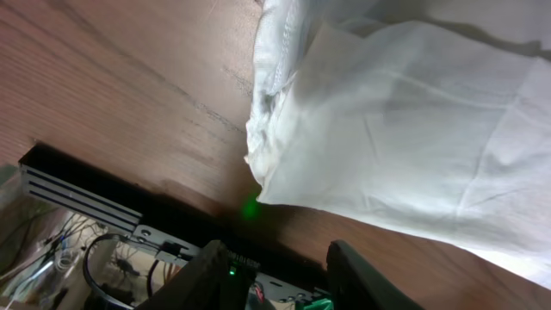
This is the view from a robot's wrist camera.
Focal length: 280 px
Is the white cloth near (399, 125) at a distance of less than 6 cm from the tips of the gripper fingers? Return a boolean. false
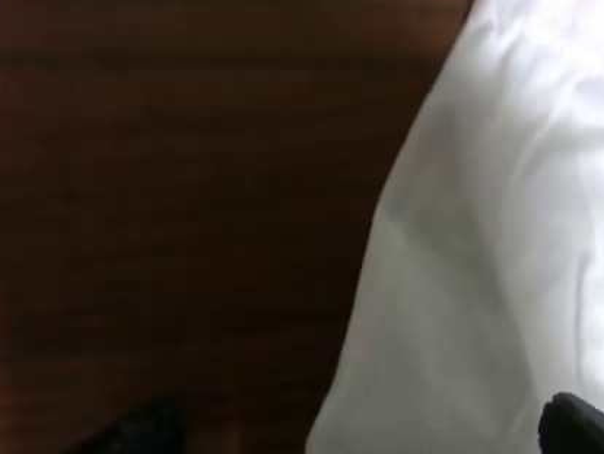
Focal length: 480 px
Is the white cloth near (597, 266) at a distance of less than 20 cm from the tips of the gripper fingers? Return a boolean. true
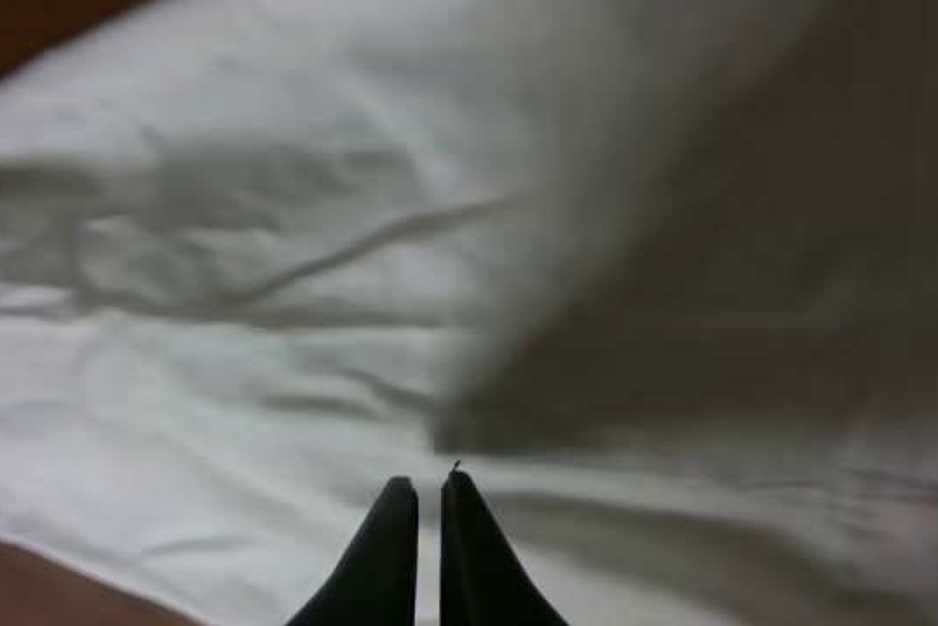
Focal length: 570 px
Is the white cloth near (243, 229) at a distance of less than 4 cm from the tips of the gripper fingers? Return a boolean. false
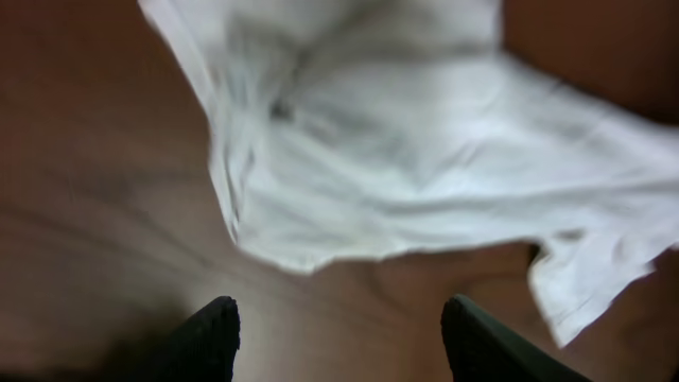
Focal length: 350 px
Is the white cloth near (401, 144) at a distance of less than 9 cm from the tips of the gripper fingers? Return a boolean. false
